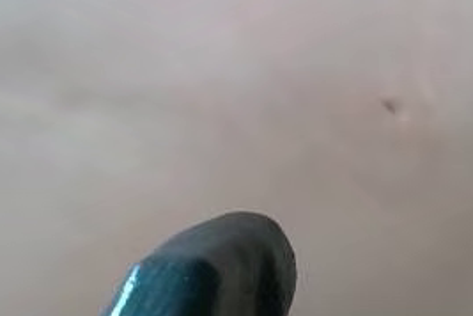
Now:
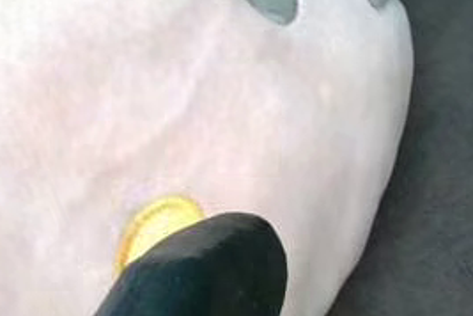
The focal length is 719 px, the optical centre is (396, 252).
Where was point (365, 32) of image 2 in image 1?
out of view
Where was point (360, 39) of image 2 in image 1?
out of view
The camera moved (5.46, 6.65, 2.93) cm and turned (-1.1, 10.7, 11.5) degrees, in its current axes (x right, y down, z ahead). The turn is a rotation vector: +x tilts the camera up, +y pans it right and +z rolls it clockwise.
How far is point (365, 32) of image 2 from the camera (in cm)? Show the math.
In image 1: out of view, so can't triangulate
Depth by eye ≈ 26.8 cm
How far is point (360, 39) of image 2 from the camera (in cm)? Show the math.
In image 1: out of view, so can't triangulate
Depth by eye ≈ 26.5 cm
